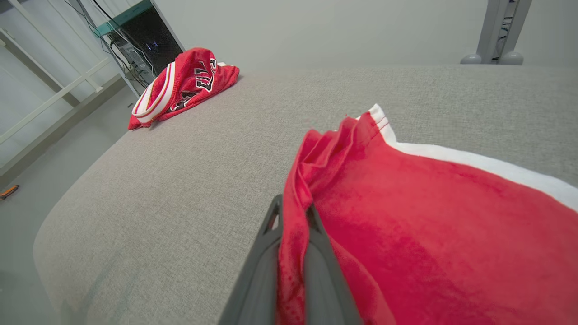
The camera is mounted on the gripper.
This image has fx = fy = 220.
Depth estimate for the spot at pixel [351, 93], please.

About 11.2 inches.

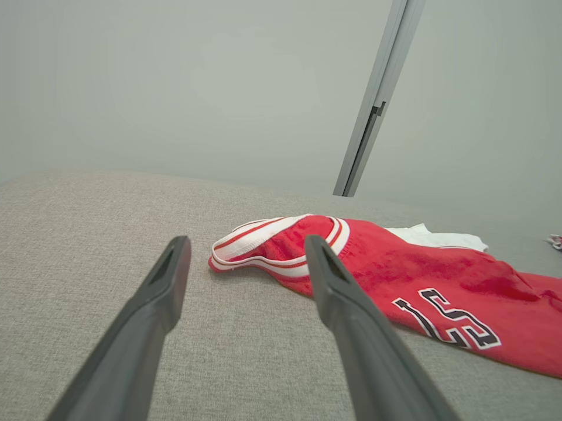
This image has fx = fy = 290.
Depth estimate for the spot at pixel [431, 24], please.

About 25.6 inches.

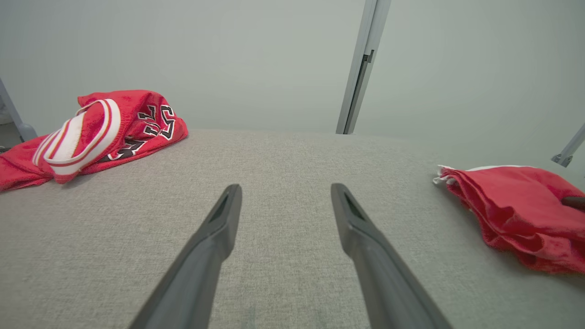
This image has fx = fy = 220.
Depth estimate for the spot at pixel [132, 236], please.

About 7.7 inches.

